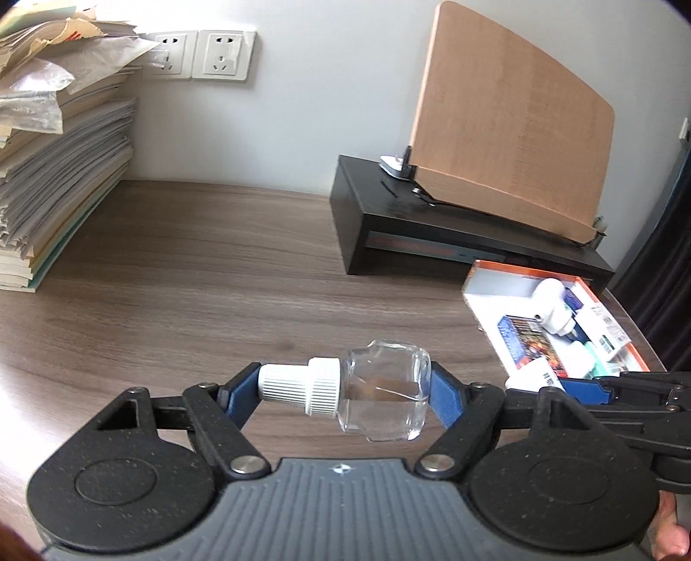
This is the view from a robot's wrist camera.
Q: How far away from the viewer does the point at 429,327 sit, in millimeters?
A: 318 millimeters.
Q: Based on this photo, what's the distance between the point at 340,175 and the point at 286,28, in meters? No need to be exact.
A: 0.24 meters.
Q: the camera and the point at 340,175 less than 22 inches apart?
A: Yes.
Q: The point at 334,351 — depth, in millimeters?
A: 268 millimeters.
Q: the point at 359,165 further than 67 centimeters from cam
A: No.
